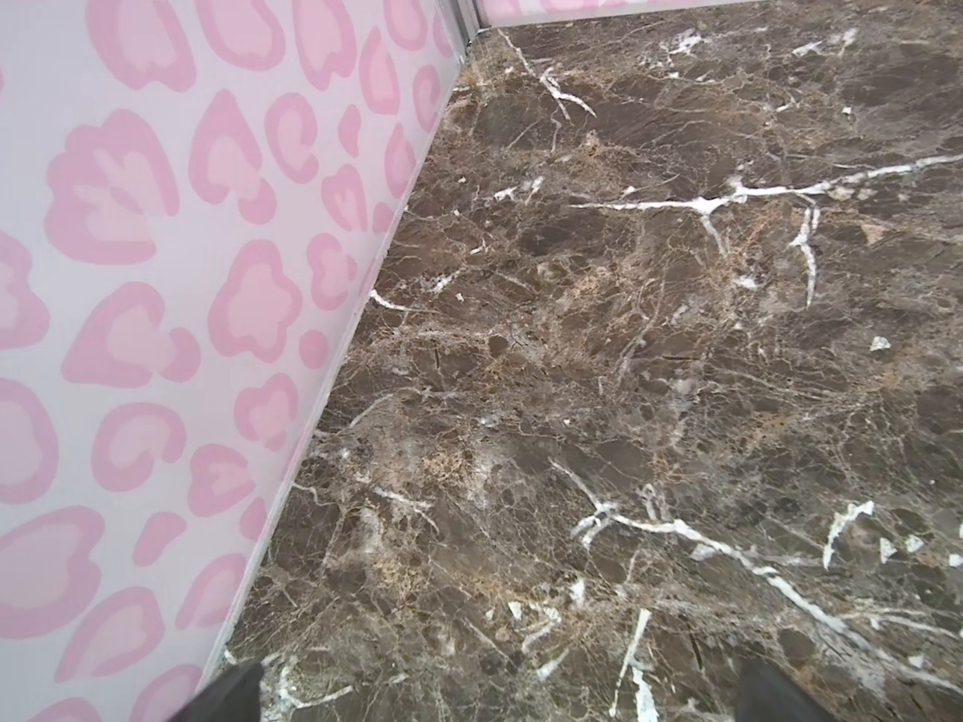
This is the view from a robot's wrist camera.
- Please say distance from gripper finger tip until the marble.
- 12 inches
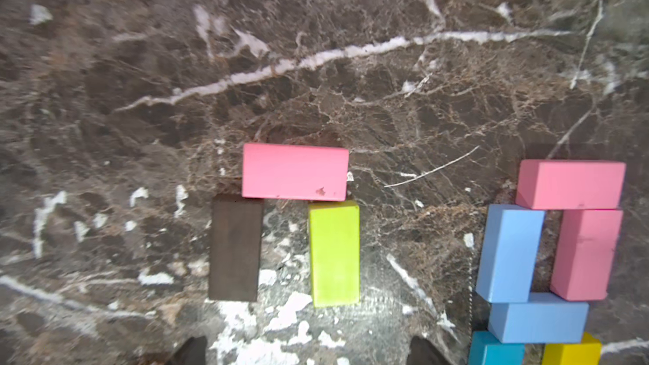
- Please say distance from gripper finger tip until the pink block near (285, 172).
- 4 inches
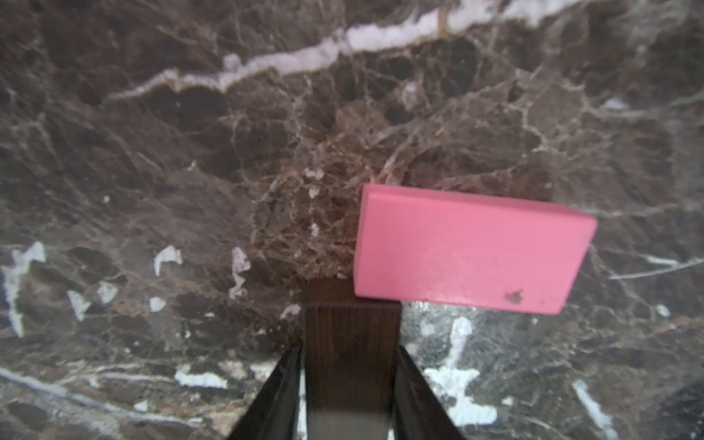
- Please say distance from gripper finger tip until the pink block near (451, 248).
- 2 inches
